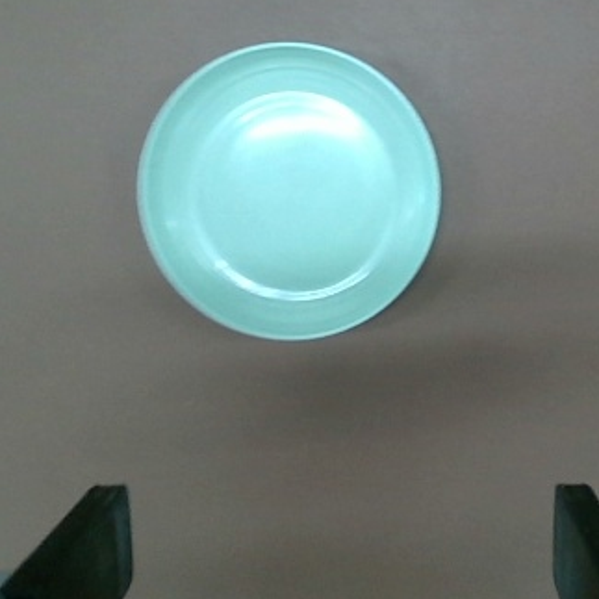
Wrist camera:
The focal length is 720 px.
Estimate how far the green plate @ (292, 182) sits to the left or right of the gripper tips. Taken left-right from the claw, the green plate @ (292, 182) is located 5.7cm left.
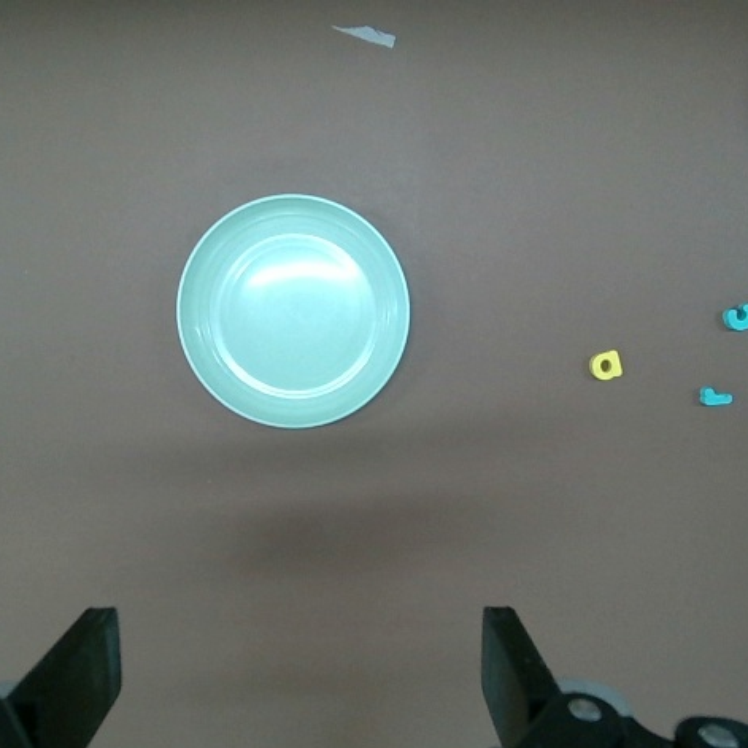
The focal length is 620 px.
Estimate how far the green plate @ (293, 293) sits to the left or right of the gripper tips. Taken left-right from the claw, the green plate @ (293, 293) is located 3.3cm left.
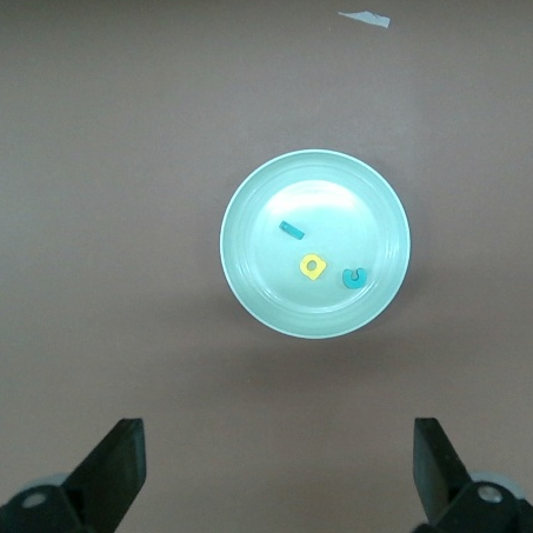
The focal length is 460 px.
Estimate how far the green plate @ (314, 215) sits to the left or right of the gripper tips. Taken left-right from the claw, the green plate @ (314, 215) is located 1.5cm right.
